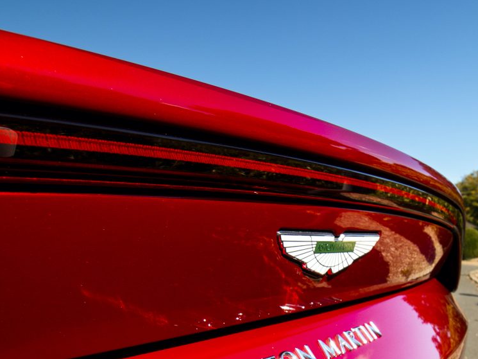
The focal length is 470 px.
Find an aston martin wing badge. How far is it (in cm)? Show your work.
Pixel: (326, 250)
Edges: (282, 250), (372, 248)
Apparent size = √((372 − 282)² + (250 − 248)²) = 90 px
Real size ≈ 13.1 cm
Distance from the camera = focal length × real size / apparent size = 470 × 13.1 / 90 = 68.4 cm
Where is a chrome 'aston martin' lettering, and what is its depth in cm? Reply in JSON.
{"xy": [301, 356], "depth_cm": 64.6}
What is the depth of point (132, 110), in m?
0.523
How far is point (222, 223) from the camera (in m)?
0.599
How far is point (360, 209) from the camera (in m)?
0.726
